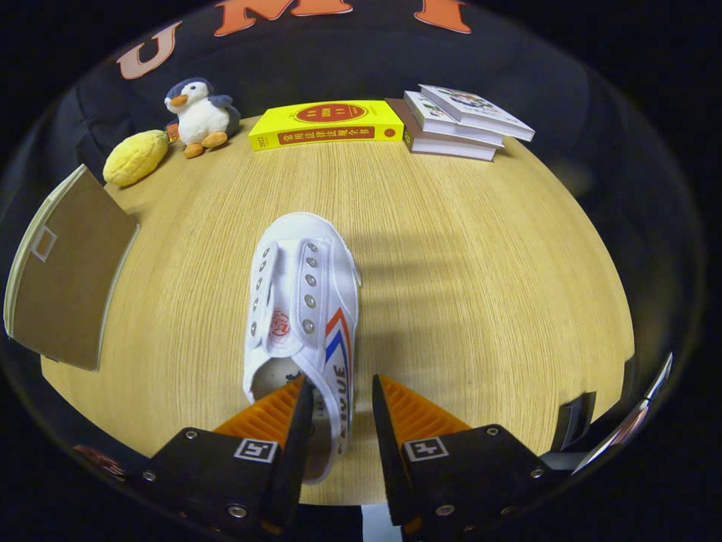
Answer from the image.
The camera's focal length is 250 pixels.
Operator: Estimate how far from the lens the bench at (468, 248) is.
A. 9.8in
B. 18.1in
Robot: A. 9.8in
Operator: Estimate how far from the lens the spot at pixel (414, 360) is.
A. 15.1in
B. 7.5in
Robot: B. 7.5in
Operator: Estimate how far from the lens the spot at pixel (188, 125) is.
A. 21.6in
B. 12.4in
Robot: B. 12.4in
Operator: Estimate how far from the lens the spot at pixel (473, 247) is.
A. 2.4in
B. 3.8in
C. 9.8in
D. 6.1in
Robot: C. 9.8in
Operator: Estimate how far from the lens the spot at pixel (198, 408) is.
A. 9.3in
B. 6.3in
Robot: B. 6.3in
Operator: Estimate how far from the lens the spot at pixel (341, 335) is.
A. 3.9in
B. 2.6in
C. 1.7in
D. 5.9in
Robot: D. 5.9in
